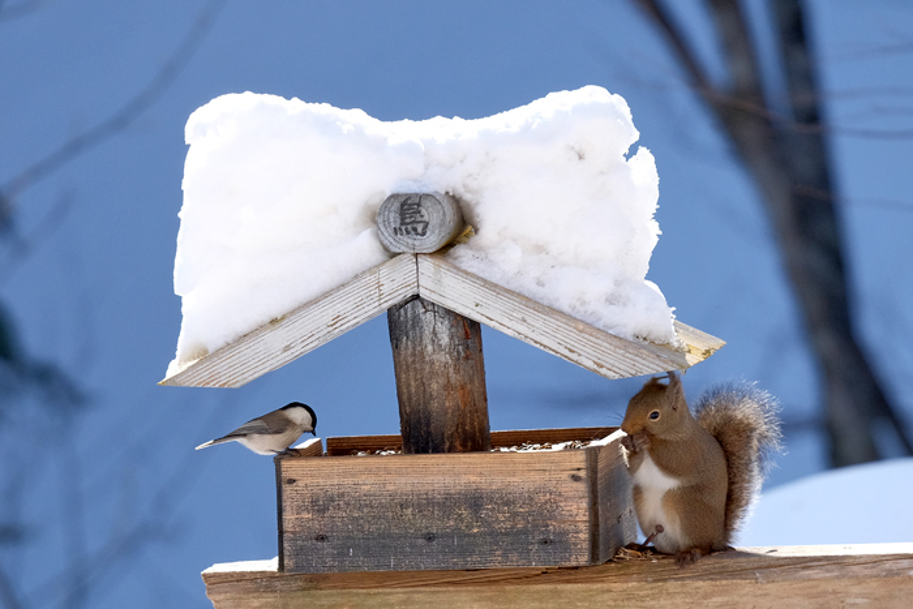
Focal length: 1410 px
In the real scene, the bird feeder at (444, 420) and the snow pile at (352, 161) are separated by 27 centimetres, point to point.
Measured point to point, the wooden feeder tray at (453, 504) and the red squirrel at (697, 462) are 26 centimetres apart.
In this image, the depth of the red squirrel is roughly 139 centimetres.
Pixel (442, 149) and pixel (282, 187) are 15 centimetres apart.
